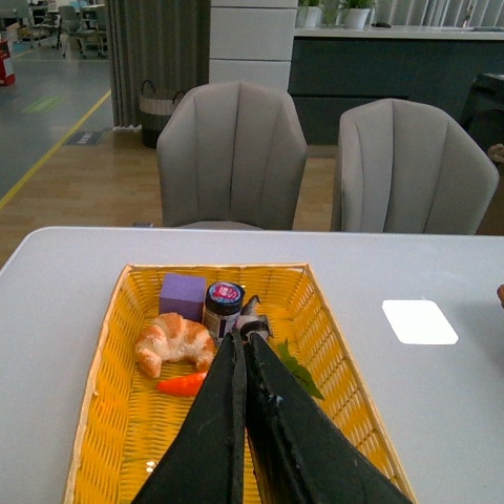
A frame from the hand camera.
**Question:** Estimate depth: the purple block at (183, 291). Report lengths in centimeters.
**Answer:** Approximately 54.8cm

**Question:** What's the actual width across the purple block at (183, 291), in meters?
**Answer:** Approximately 0.057m

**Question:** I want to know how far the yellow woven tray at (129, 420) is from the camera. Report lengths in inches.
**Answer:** Approximately 17.7in

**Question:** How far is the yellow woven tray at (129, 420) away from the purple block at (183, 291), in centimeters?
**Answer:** Approximately 17.3cm

